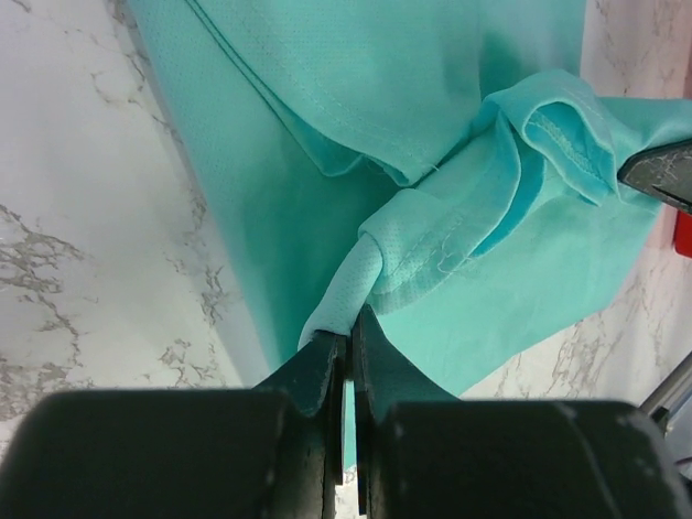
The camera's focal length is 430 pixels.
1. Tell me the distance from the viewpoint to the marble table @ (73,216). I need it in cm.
About 14.0 cm from the camera.
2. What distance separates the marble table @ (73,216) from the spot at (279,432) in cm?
It comes to 13.2 cm.
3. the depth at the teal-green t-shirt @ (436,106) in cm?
I'd say 19.1 cm.
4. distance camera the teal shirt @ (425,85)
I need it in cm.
18.8 cm from the camera.
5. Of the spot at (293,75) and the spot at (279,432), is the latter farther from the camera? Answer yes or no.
no
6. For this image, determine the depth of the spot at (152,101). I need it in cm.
Maybe 14.2 cm.
